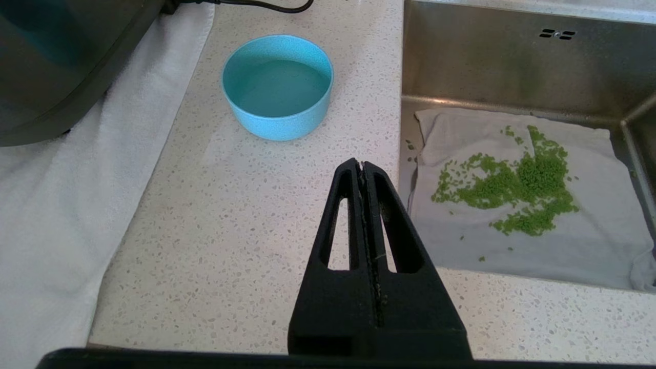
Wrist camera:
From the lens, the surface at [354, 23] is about 44.5 centimetres away.
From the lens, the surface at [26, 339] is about 28.2 centimetres away.
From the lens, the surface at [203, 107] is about 38.1 centimetres away.
